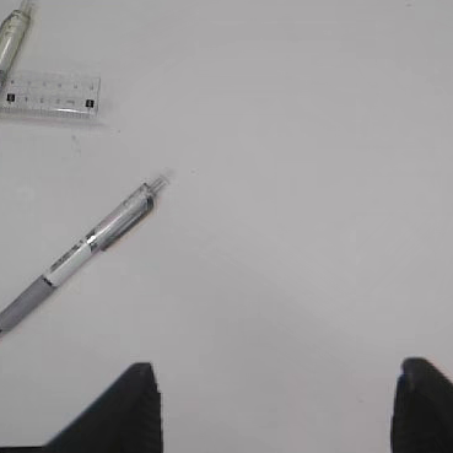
Question: To tow the ruler seen at <30, 93> closer to the centre of the photo, which side of it should the rope be tied to, right or left?
Answer: Right

Question: If only the left half of the picture were blacked out, would the ruler seen at <30, 93> be mostly blacked out too?
Answer: Yes

